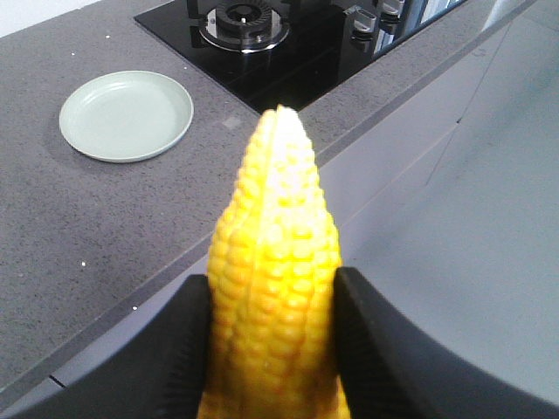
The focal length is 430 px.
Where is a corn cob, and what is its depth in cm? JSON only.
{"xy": [274, 249], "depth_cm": 10.4}
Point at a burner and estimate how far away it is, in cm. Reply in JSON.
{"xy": [243, 25], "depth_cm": 80.7}
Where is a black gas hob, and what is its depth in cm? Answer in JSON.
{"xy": [274, 51], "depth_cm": 81.6}
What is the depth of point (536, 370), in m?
1.28
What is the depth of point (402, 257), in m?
1.50
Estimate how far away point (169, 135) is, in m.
0.66
